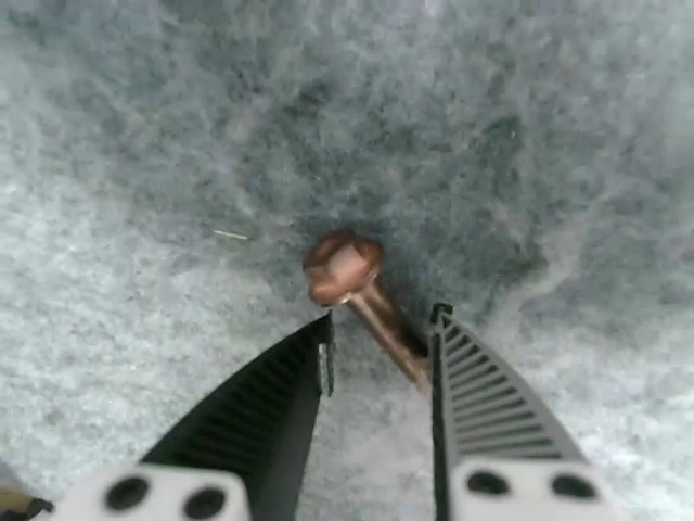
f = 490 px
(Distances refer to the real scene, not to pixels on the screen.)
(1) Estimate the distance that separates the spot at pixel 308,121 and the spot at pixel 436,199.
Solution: approx. 34 mm
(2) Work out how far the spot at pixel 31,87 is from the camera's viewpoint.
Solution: approx. 109 mm
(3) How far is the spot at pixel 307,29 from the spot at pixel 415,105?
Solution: approx. 27 mm
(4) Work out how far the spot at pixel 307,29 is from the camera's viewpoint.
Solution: approx. 100 mm
